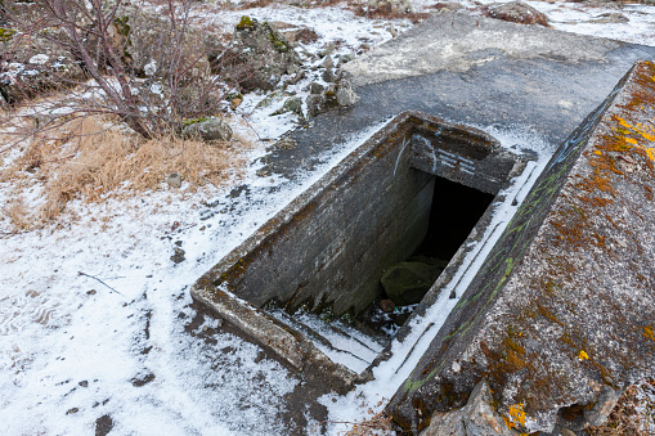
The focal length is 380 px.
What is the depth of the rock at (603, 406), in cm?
146.8
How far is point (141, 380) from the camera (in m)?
2.418
